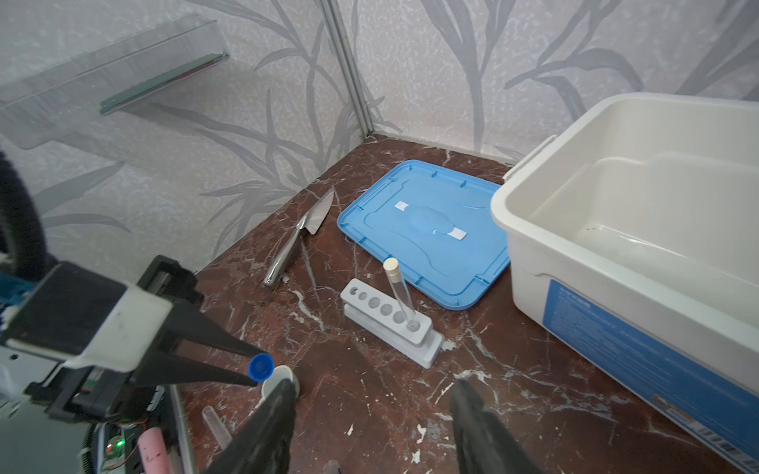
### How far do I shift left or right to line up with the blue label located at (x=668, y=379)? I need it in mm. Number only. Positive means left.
-242

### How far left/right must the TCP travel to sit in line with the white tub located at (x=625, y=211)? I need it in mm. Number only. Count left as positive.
-349

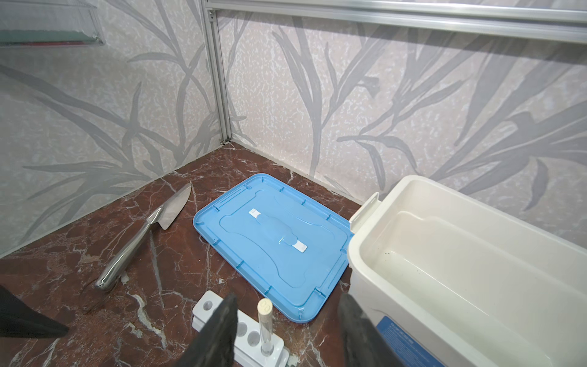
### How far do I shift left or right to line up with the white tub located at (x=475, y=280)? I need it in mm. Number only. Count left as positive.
-330

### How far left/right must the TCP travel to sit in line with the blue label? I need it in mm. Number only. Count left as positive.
-155

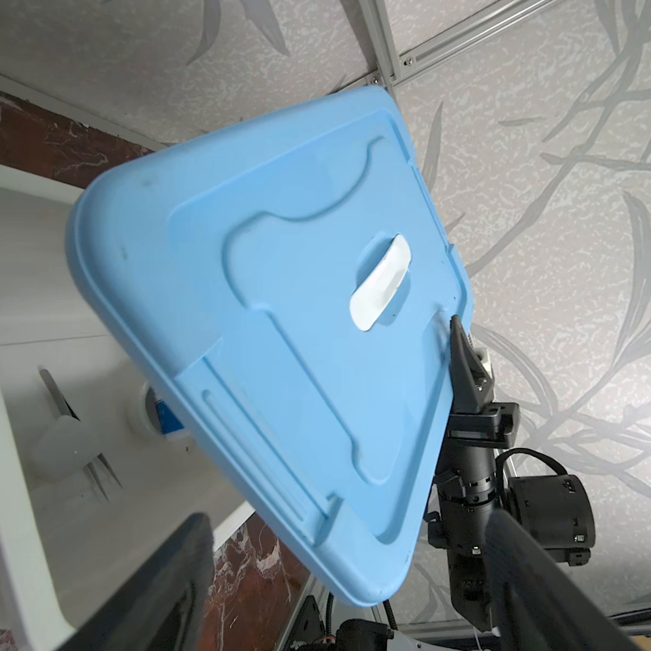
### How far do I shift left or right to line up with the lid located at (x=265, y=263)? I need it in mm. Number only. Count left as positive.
38

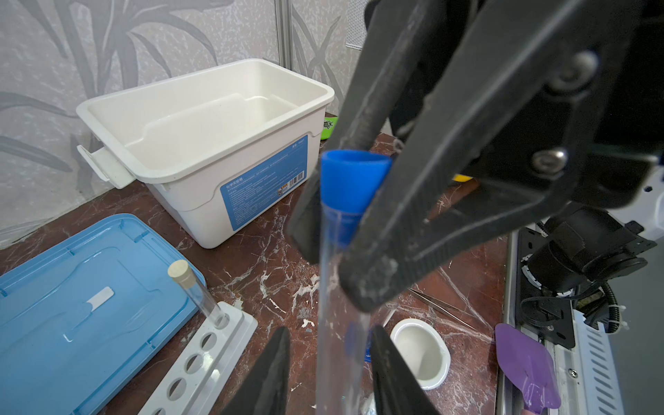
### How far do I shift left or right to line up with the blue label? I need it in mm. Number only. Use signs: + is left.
126

